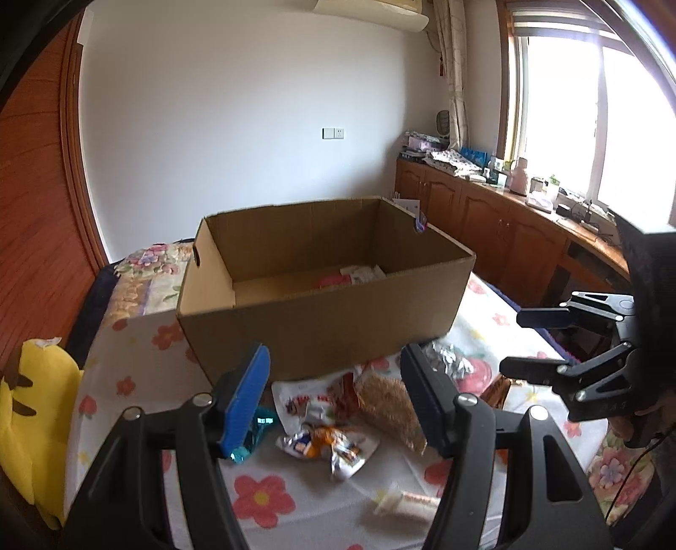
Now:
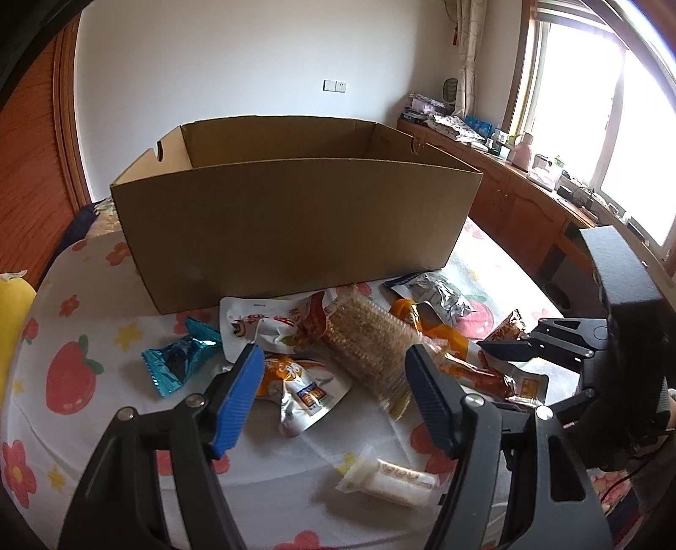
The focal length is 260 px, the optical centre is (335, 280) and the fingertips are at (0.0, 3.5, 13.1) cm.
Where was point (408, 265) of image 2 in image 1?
[418, 339]
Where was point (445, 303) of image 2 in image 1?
[448, 370]
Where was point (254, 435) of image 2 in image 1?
[312, 484]
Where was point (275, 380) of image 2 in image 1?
[324, 445]
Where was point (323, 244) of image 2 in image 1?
[350, 338]
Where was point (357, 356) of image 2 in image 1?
[385, 416]
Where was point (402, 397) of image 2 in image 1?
[421, 440]
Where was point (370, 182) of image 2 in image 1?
[384, 293]
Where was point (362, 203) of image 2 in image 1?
[379, 308]
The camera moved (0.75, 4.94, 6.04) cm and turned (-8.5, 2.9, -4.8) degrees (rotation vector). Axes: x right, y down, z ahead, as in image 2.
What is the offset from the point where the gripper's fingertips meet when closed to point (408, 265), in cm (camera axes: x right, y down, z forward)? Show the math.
In image 1: (418, 339)
Lens distortion: too large to triangulate
Estimated depth ≈ 26.0 cm
Right of the camera ≈ 7.5 cm
Down from the camera ≈ -1.5 cm
From the fingertips = (right, down, depth) - fingertips = (7.5, -1.5, 26.0) - (0.0, 3.5, 13.1) = (7.5, -5.0, 12.9) cm
Between the fingers? no
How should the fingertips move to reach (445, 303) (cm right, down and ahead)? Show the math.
In image 1: (448, 370)
Lens distortion: too large to triangulate
Estimated depth ≈ 22.1 cm
Right of the camera ≈ 9.9 cm
Down from the camera ≈ 2.0 cm
From the fingertips = (right, down, depth) - fingertips = (9.9, 2.0, 22.1) - (0.0, 3.5, 13.1) = (9.9, -1.5, 9.0) cm
Between the fingers? no
